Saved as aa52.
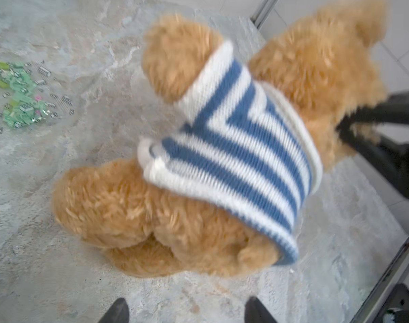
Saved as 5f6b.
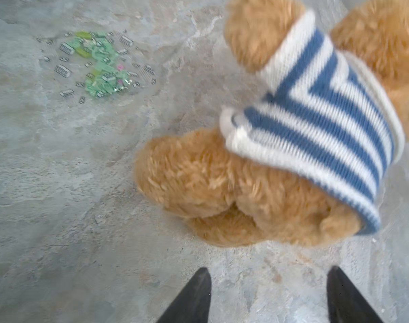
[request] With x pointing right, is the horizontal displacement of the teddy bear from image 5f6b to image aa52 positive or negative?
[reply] negative
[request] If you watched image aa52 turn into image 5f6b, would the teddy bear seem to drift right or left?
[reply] right
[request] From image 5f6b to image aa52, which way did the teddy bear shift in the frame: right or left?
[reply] left
